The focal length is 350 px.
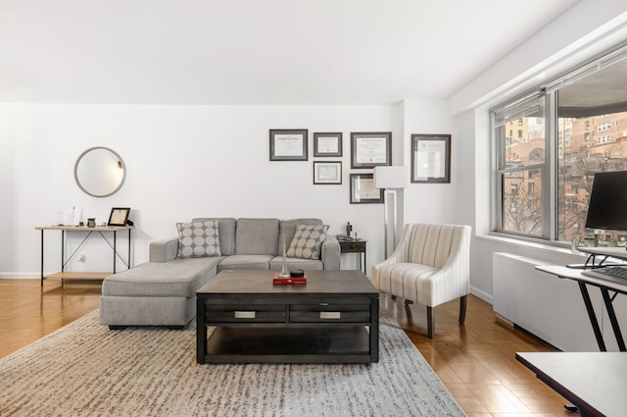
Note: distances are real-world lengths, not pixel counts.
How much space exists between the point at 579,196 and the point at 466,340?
1.49 m

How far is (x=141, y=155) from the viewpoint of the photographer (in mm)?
4812

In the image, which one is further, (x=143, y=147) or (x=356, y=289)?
(x=143, y=147)

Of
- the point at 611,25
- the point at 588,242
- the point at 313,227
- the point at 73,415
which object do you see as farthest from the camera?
the point at 313,227

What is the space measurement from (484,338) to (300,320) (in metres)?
1.59

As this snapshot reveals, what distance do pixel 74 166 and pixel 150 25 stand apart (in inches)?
120

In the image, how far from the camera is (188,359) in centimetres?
243

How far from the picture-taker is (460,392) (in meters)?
2.02

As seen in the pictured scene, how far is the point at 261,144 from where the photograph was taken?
481 centimetres

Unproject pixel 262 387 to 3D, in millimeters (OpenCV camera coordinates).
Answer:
(-302, 1048, 2053)

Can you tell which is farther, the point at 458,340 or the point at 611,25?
the point at 458,340

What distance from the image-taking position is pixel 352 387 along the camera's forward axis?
2055 millimetres

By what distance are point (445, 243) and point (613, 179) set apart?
1556 mm

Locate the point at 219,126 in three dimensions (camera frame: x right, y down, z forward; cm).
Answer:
(-129, -113, 481)

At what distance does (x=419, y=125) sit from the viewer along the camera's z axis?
15.2 ft

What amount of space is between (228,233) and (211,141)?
4.32 ft

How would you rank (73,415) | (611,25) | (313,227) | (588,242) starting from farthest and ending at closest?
(313,227), (588,242), (611,25), (73,415)

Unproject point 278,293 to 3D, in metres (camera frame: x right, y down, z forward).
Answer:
(-0.23, 0.57, 2.34)

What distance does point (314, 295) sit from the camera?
2344 millimetres

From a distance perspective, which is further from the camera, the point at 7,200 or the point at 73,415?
the point at 7,200

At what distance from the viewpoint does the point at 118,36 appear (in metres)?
2.87

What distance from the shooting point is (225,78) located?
3795 millimetres

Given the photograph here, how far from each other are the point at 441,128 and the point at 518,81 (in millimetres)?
1427
